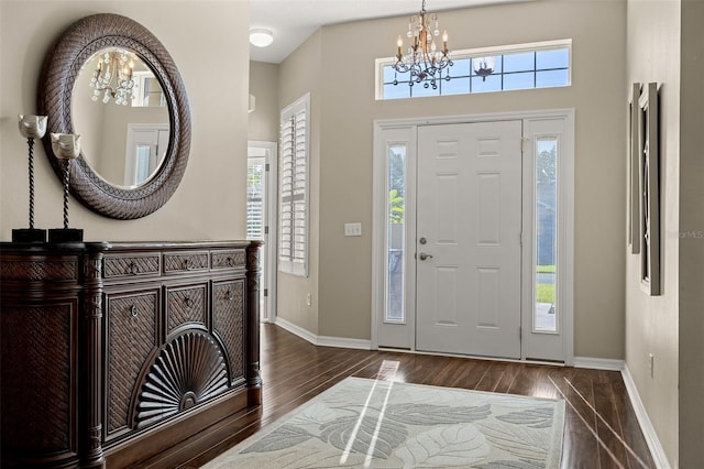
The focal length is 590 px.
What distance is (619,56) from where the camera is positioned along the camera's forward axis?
15.5 ft

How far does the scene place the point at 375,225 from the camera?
544 centimetres

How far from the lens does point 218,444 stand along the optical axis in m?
2.97

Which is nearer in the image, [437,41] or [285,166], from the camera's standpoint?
[437,41]

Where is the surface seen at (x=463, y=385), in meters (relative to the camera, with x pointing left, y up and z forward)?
(-0.79, -1.08, 4.17)

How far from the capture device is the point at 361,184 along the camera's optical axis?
18.1 ft

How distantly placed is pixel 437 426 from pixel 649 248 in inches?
56.9

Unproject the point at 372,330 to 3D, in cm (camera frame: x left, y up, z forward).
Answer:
(-19, -89, 545)

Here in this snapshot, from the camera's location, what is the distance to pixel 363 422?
10.9ft

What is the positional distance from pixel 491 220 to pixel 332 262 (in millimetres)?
1542

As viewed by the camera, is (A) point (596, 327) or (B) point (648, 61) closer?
(B) point (648, 61)

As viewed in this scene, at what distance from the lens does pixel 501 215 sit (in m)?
5.04

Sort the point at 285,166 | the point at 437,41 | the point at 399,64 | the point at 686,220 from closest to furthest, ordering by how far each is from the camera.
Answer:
the point at 686,220 → the point at 399,64 → the point at 437,41 → the point at 285,166

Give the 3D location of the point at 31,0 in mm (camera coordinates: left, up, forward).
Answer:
(1391, 1014, 2547)

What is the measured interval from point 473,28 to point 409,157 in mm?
1256

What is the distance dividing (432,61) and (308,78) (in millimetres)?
1961

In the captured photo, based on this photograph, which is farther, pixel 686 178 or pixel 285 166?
pixel 285 166

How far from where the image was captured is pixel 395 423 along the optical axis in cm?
329

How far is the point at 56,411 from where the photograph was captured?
2324 millimetres

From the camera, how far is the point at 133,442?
8.77ft

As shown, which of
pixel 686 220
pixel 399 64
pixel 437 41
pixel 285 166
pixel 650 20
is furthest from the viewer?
pixel 285 166

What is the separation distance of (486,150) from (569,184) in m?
0.74

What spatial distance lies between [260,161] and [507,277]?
3.28 m
